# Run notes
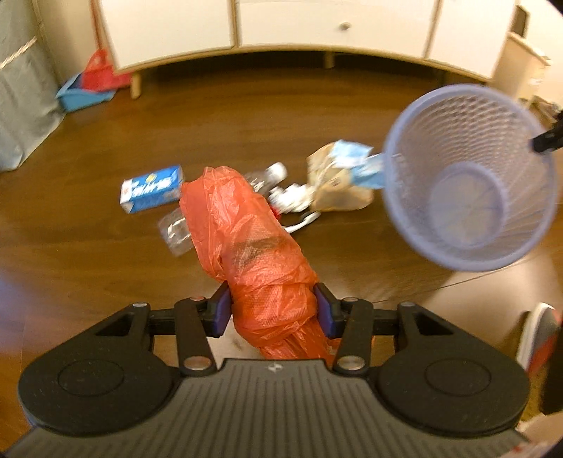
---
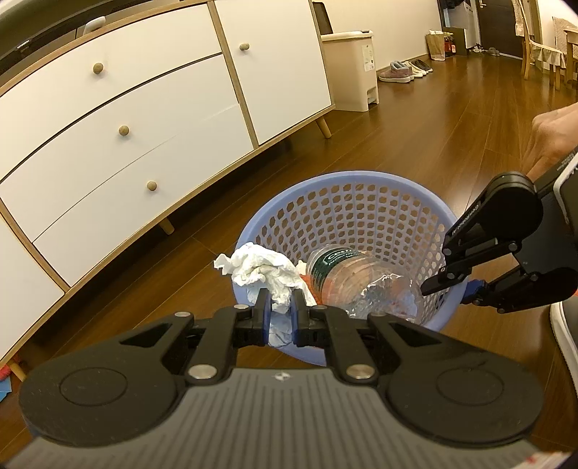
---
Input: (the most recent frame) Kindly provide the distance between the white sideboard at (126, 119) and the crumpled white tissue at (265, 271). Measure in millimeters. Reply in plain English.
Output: Measured in 3D, the distance from the white sideboard at (126, 119) to the crumpled white tissue at (265, 271) is 513 mm.
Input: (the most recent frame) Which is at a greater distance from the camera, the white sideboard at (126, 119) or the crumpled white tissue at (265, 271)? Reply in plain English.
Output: Of the pair the white sideboard at (126, 119) and the crumpled white tissue at (265, 271), the one farther out is the white sideboard.
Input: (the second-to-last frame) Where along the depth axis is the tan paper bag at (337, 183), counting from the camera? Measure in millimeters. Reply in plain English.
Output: Along the camera's viewing axis, the tan paper bag at (337, 183) is 396 mm out.
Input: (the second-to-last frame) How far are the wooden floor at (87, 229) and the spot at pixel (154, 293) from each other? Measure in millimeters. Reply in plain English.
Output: A straight line from the wooden floor at (87, 229) to the spot at pixel (154, 293) would be 226 mm long.
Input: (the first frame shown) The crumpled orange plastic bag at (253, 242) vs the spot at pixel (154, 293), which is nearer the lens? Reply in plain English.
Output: Comparing the crumpled orange plastic bag at (253, 242) with the spot at pixel (154, 293), the nearer to the camera is the crumpled orange plastic bag at (253, 242).
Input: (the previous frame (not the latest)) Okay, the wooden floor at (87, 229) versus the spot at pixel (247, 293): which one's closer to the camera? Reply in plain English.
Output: In the comparison between the wooden floor at (87, 229) and the spot at pixel (247, 293), the closer to the camera is the spot at pixel (247, 293).
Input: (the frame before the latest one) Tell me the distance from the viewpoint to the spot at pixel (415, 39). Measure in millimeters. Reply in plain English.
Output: Seen from the camera, the spot at pixel (415, 39) lies at a depth of 593 mm.
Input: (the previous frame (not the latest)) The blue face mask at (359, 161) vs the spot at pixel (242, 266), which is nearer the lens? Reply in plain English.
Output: For the blue face mask at (359, 161) versus the spot at pixel (242, 266), closer to the camera is the spot at pixel (242, 266).
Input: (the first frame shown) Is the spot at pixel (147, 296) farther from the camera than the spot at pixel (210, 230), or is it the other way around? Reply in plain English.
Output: Between the spot at pixel (147, 296) and the spot at pixel (210, 230), the more distant from the lens is the spot at pixel (147, 296).
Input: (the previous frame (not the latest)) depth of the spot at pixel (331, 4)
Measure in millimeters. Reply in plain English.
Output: The spot at pixel (331, 4) appears at a camera distance of 517 mm.
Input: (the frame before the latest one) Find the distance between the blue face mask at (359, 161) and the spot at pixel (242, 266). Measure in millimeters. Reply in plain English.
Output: Taking depth into account, the blue face mask at (359, 161) and the spot at pixel (242, 266) are 306 mm apart.
